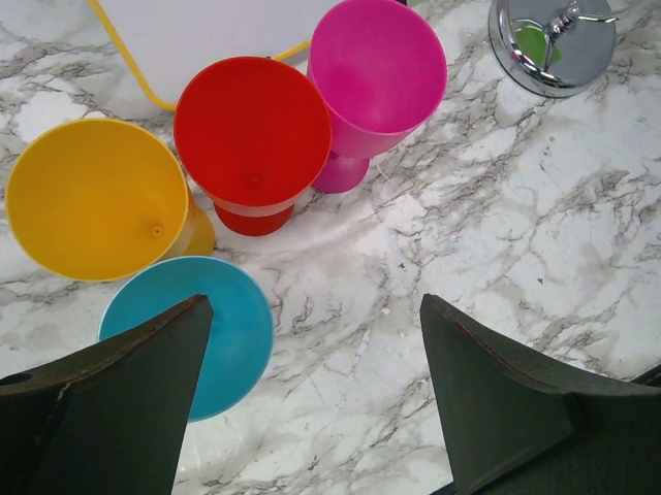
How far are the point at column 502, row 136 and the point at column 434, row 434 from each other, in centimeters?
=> It's about 31.3 cm.
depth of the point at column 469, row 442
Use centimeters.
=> Around 9.9 cm.
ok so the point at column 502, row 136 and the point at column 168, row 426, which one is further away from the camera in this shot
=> That's the point at column 502, row 136.
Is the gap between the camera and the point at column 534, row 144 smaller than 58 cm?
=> Yes
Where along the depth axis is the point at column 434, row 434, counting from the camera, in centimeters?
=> I'd say 38.6 cm.
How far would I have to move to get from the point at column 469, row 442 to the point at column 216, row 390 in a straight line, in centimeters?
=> approx 15.7 cm
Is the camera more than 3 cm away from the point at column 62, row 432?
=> Yes
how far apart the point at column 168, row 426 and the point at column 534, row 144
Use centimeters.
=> I get 45.0 cm.
